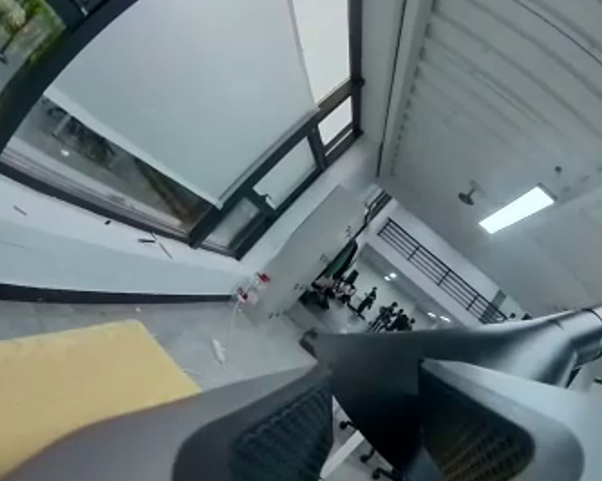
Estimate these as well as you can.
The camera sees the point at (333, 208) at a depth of three hundred eleven centimetres.
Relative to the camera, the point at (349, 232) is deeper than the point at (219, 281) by seventy-nine centimetres.
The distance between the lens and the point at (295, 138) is two hundred thirty-five centimetres.
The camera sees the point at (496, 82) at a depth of one hundred fifty centimetres.
